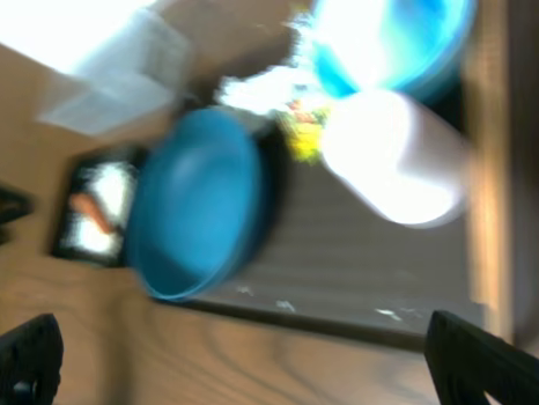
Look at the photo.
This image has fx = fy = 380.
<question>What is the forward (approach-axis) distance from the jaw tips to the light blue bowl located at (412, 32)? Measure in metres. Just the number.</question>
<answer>0.198</answer>
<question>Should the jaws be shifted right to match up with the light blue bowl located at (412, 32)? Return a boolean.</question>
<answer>true</answer>
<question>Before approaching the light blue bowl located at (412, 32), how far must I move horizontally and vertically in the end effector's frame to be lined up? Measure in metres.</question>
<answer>0.115 right and 0.073 up</answer>
